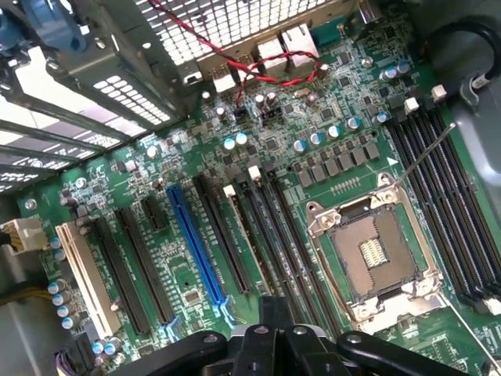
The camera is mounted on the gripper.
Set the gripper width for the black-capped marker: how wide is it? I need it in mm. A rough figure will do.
not visible
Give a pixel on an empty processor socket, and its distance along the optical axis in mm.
(374,254), 223 millimetres
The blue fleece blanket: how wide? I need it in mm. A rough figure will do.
not in view
